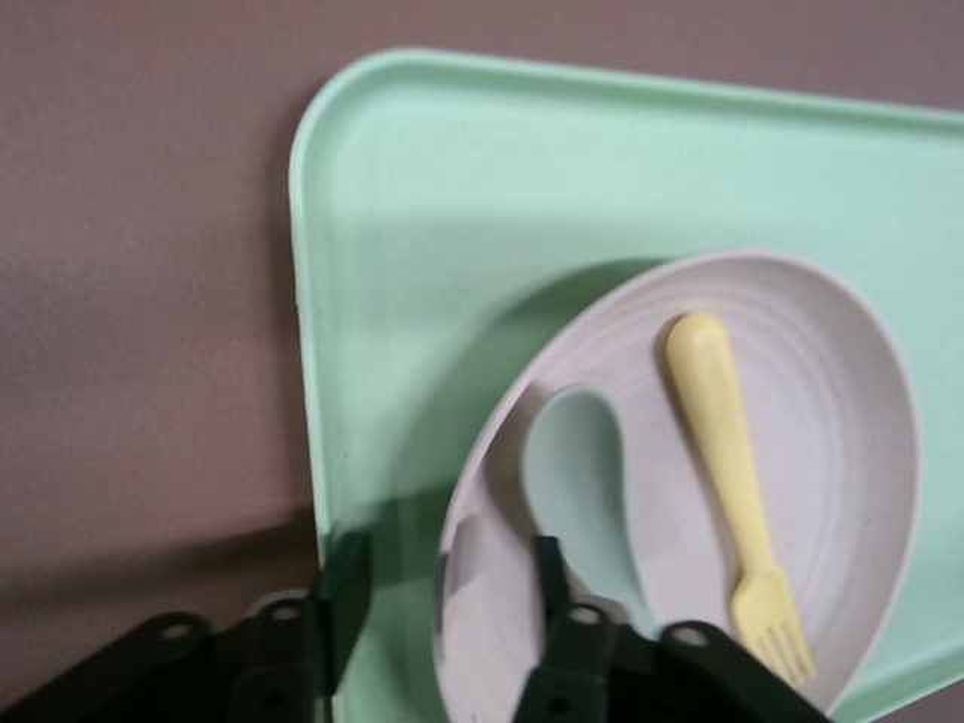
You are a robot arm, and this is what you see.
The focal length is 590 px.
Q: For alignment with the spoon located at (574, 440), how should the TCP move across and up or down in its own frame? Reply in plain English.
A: In the gripper's own frame, pointing the fingers straight at the spoon located at (574, 440) calls for a shift of 3.6 centimeters right and 4.0 centimeters up.
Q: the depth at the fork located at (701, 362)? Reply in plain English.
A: Maybe 18.3 centimeters.
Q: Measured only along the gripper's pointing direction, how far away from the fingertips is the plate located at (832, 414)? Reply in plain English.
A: Close to 6.5 centimeters.
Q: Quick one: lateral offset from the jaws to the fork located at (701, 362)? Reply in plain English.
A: It comes to 7.7 centimeters right.
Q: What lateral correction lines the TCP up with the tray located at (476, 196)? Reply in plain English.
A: Probably 0.8 centimeters right.
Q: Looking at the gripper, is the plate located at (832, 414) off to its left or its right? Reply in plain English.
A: Confirmed: right.
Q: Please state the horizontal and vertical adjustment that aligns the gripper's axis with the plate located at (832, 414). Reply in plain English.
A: The gripper should go 14.4 centimeters right and 3.8 centimeters up.
